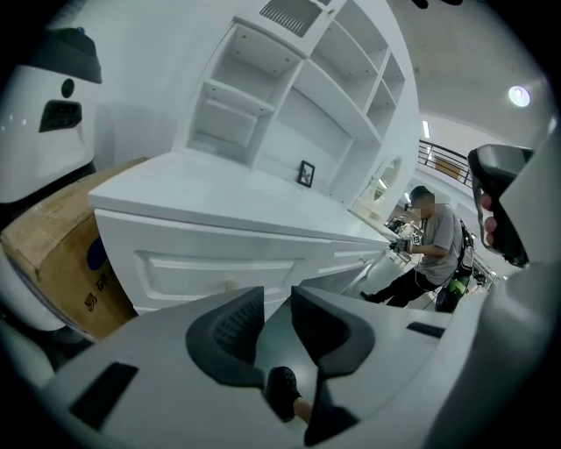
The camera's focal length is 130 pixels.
Question: Where in the image do you see a knob, and how far from the camera (in metres)? If something is missing from the image, reply 'None'.
Answer: x=232, y=285, 0.217 m

Question: I need to know if pixel x=363, y=117 is closer than 1 m to the camera.
Answer: Yes.

Question: Do you see a closed drawer anywhere?
Answer: Yes.

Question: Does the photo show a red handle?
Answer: No.

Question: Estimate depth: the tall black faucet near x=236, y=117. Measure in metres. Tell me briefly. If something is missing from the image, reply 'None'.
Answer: None

